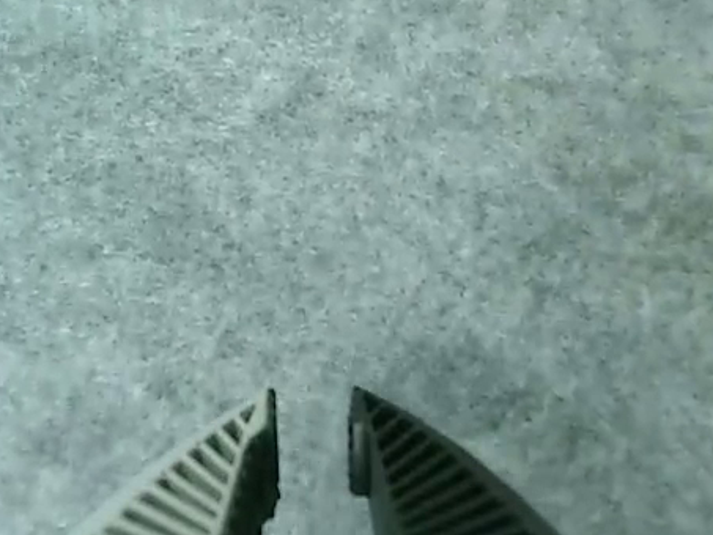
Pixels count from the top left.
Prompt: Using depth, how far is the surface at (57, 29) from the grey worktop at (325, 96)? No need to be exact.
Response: approximately 69 millimetres

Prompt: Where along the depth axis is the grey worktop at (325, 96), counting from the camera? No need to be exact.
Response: approximately 179 millimetres

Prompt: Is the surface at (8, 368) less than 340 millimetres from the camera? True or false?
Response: true

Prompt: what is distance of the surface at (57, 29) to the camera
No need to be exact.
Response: approximately 179 millimetres

